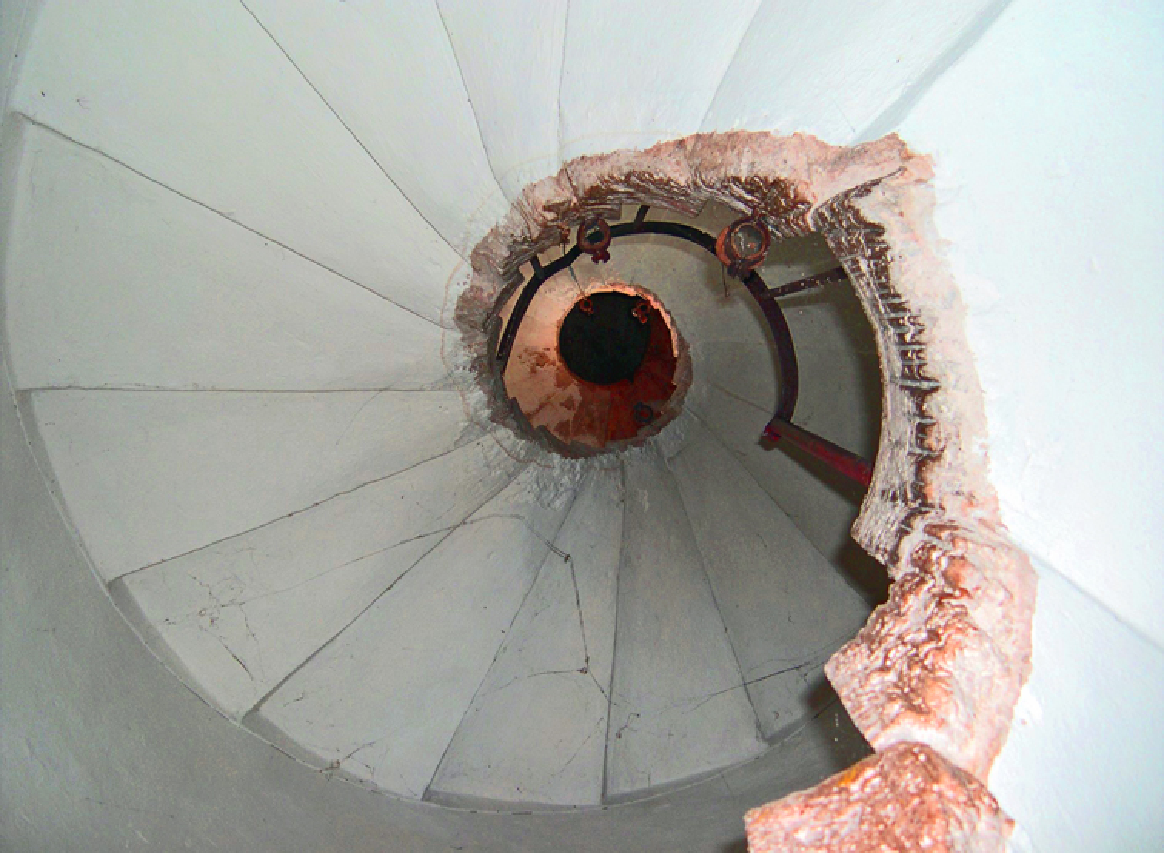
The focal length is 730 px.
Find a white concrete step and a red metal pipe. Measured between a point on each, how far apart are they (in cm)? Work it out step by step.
White concrete step: at (224, 459), depth: about 130.9 cm
Red metal pipe: at (821, 450), depth: about 135.4 cm
Gap in the image plane: about 108.5 cm
Depth gap = 135.4 - 130.9 = 4.5 cm
Total distance = sqrt(gap in the image plane^2 + depth gap^2) = sqrt(108.5^2 + 4.5^2) = 108.6 cm
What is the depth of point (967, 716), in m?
0.794
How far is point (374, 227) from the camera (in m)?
1.260
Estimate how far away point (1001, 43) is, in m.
0.770
